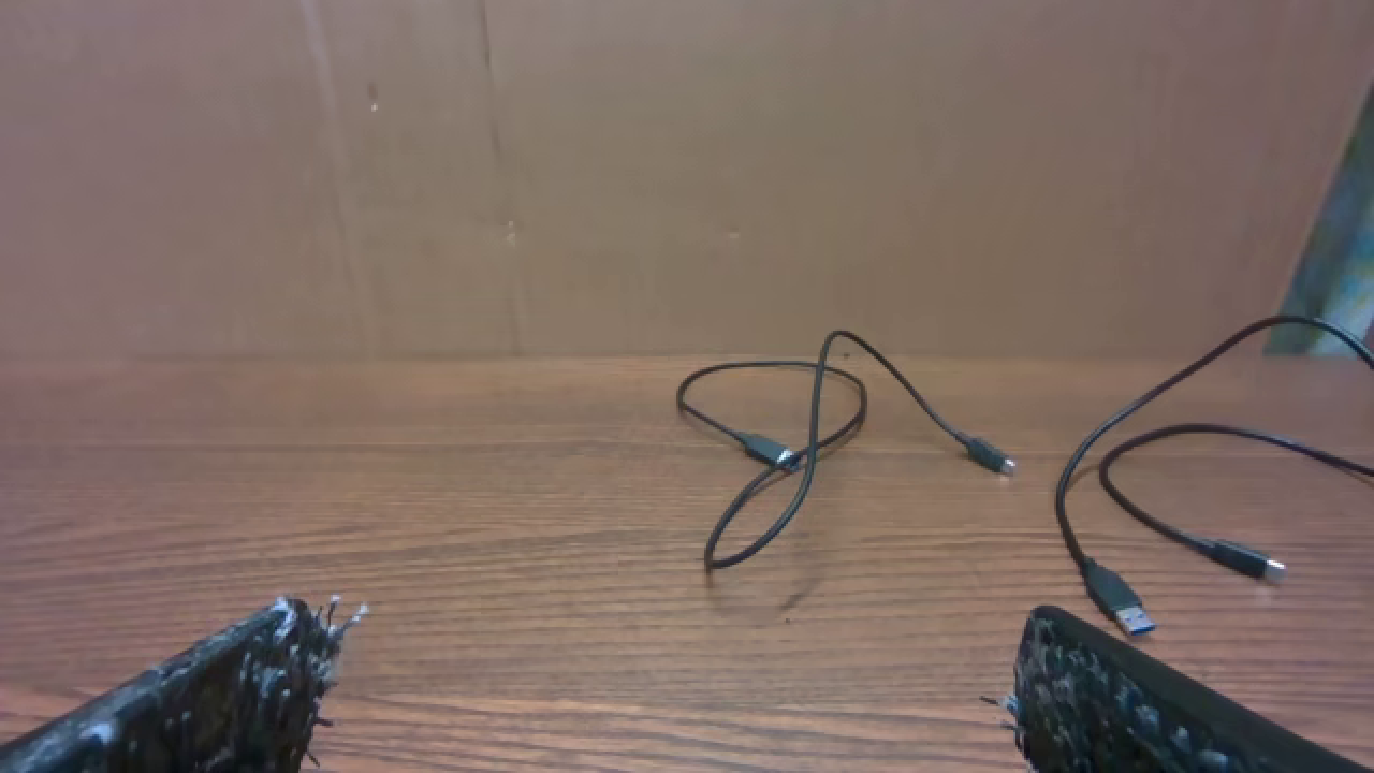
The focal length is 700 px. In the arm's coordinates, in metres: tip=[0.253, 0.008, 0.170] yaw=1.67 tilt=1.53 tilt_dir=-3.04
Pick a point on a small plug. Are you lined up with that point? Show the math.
Small plug: pixel (984, 451)
Going straight down, the gripper lands: below the image
Offset right in the image ≈ 0.196 m
Offset up in the image ≈ 0.323 m
Image right, in the arm's axes = (cos(yaw), sin(yaw)) = (cos(1.67), sin(1.67)) = (-0.099, 0.995)
Image up, in the arm's axes = (-sin(yaw), cos(yaw)) = (-0.995, -0.099)
Move = offset right × image right + offset up × image up = 0.196 × (-0.099, 0.995) + 0.323 × (-0.995, -0.099) = (-0.341, 0.163) m
Target = tip + move = (0.253, 0.008) + (-0.341, 0.163) = (-0.088, 0.171) m
Length of the move = √((-0.341)² + 0.163²) = 0.378 m
Lined up (within 0.02 m)? 0.378 ≥ 0.02, so no
